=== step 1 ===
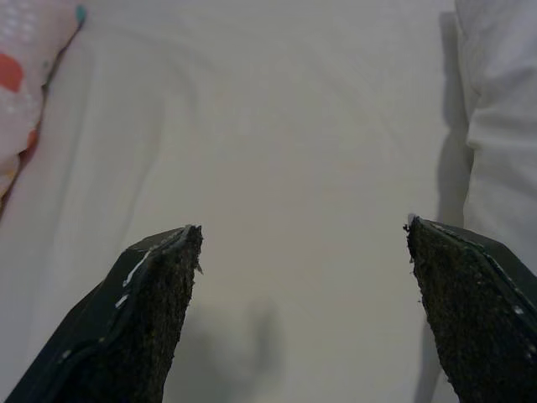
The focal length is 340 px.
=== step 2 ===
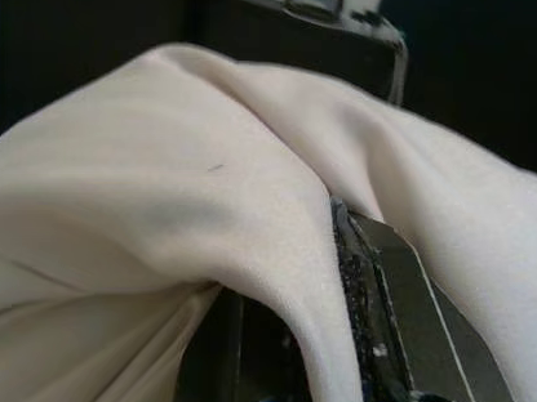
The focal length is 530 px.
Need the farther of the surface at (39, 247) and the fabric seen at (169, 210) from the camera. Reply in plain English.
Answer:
the surface at (39, 247)
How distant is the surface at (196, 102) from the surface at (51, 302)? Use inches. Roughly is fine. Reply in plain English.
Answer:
~2in
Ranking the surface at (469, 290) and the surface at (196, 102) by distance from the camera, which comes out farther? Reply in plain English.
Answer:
The surface at (196, 102) is the farther one.
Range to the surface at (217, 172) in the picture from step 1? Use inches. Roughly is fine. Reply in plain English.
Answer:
Maybe 16in.
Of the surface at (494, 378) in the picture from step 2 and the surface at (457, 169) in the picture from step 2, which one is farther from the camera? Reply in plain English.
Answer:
The surface at (457, 169) in the picture from step 2 is further away.
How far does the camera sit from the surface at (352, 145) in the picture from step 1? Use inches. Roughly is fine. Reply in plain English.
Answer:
That's 17in.
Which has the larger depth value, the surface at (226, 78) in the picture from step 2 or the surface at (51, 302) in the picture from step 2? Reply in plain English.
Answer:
I think the surface at (226, 78) in the picture from step 2.
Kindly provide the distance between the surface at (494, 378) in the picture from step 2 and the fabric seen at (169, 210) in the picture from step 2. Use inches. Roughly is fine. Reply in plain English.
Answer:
roughly 2in
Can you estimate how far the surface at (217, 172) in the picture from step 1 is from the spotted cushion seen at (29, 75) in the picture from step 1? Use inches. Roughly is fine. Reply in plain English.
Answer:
Approximately 12in.
